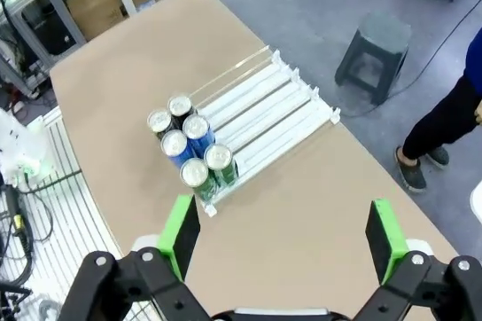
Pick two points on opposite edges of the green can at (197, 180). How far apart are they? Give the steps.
True size: about 4.5 cm
Opposite edges: (191, 187), (208, 169)
Size in pixels = sqrt((208 - 191)^2 + (187 - 169)^2) = 25 px
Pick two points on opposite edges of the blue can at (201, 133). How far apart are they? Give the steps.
True size: about 4.4 cm
Opposite edges: (190, 140), (210, 129)
Size in pixels = sqrt((210 - 190)^2 + (140 - 129)^2) = 23 px
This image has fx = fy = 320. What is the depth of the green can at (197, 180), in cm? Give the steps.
Distance from the camera = focal length * true size / size in pixels = 320 * 4.5 / 25 = 57.6 cm
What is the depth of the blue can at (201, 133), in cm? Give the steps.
Distance from the camera = focal length * true size / size in pixels = 320 * 4.4 / 23 = 61.2 cm
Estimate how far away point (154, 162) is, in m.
0.713
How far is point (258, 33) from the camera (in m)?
2.043
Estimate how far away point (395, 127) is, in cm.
175.6
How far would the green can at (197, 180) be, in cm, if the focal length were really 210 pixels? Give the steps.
Distance from the camera = focal length * true size / size in pixels = 210 * 4.5 / 25 = 37.8 cm
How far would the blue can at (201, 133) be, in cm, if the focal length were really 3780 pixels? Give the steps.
Distance from the camera = focal length * true size / size in pixels = 3780 * 4.4 / 23 = 723.1 cm
